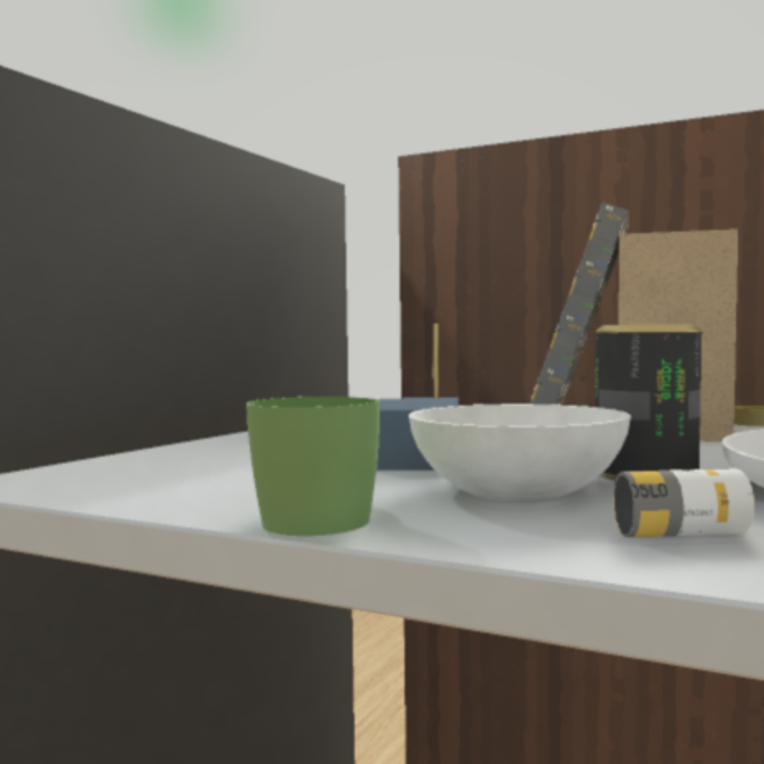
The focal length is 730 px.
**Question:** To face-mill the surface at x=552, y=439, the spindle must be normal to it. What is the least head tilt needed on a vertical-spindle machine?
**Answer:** 79 deg

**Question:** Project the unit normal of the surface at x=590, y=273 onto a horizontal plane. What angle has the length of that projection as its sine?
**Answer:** 90 deg

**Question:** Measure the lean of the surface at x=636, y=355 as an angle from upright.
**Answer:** 0 deg

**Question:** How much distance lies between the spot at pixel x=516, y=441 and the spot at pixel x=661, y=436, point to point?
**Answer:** 13.7 cm

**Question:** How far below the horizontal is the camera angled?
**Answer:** 3 deg

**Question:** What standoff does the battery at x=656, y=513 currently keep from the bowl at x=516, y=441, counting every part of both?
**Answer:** 4.0 cm

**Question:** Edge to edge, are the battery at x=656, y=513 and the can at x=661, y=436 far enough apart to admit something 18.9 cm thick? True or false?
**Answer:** false

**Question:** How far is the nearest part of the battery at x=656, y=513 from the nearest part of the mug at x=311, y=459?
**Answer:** 12.9 cm

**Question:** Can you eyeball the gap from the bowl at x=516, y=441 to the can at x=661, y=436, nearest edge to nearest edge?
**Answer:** 0.4 cm

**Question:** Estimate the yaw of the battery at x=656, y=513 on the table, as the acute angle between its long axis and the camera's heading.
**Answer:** 90 deg

